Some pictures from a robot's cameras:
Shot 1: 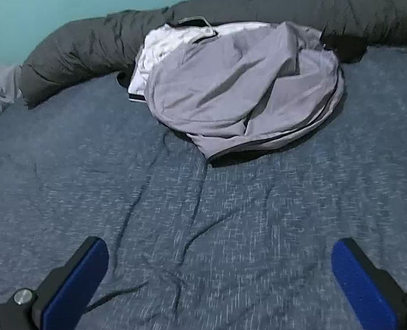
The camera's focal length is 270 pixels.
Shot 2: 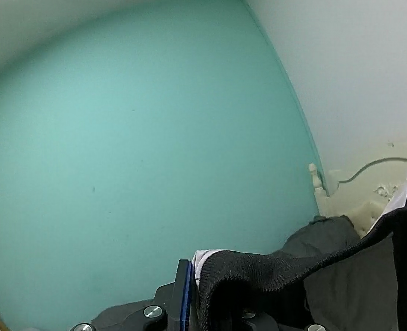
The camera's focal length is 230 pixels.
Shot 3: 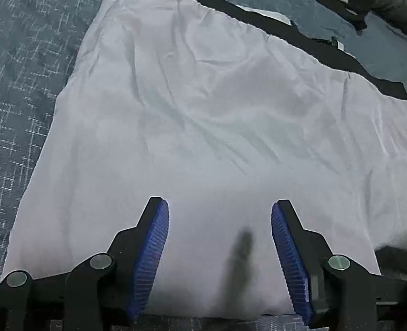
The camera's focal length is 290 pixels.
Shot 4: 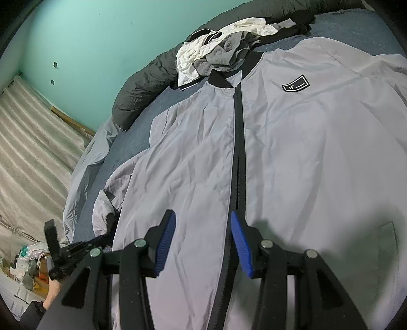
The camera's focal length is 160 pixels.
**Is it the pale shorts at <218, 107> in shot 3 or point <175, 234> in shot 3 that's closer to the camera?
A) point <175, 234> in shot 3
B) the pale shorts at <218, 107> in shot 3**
A

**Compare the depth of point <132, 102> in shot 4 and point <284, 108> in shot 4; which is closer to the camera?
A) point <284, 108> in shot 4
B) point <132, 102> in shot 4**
A

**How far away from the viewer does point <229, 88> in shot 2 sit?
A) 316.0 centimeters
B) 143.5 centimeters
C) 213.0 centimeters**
B

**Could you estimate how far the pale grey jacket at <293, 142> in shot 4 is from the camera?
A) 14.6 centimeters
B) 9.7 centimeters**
A

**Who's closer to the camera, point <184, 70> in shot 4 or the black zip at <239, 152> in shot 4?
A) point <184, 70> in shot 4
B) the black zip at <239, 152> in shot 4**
B

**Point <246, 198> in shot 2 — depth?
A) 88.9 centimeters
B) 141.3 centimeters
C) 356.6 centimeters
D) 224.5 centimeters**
B

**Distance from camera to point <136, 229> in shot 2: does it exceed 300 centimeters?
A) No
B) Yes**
A

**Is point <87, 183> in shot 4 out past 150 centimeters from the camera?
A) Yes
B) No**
B

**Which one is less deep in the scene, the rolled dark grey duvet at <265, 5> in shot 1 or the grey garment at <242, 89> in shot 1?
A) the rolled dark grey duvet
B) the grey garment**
B

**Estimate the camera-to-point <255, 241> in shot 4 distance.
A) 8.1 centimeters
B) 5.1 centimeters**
A

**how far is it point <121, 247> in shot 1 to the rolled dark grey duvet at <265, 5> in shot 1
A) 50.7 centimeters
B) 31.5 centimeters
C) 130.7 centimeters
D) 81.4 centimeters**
D

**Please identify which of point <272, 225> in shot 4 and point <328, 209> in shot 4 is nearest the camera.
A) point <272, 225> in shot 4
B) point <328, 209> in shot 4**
B

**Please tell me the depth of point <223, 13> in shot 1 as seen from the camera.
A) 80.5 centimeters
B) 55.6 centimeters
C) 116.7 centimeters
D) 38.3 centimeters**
A

